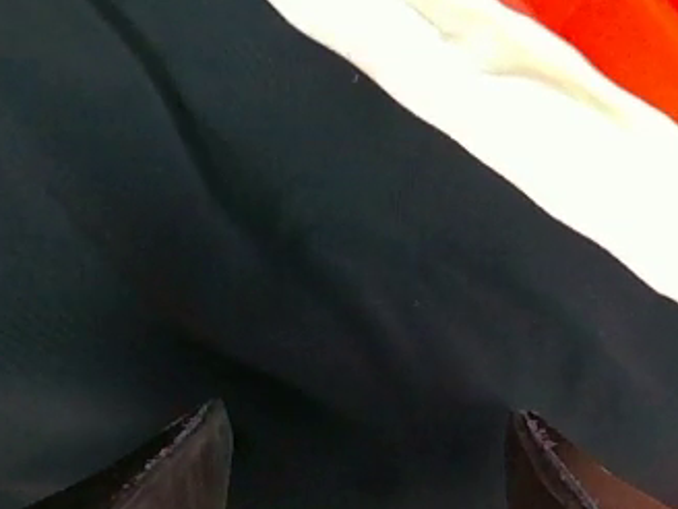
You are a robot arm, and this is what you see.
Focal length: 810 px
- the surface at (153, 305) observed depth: 7 in
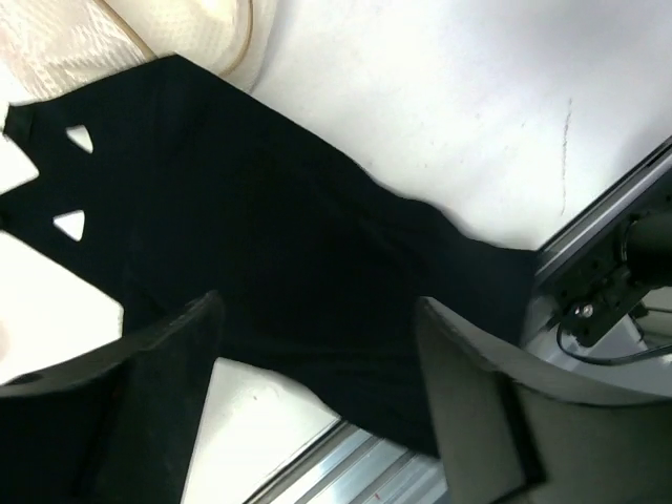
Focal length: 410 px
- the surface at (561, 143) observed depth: 14 in
